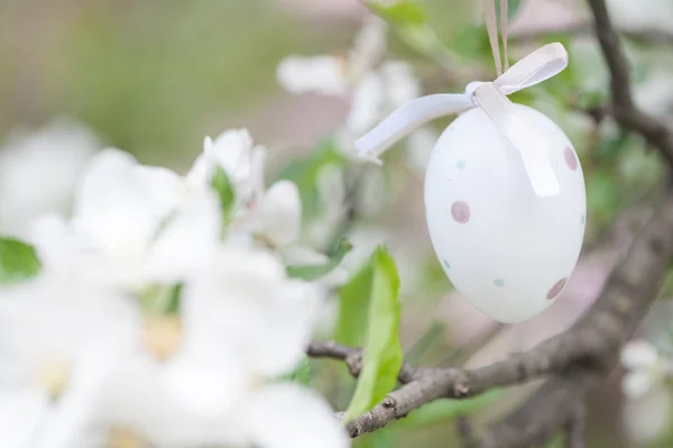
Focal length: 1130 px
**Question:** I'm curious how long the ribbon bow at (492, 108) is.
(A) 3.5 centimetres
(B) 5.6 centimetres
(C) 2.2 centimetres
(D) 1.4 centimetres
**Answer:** (B)

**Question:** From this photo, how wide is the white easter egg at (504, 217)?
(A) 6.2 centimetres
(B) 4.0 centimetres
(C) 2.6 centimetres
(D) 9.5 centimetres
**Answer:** (B)

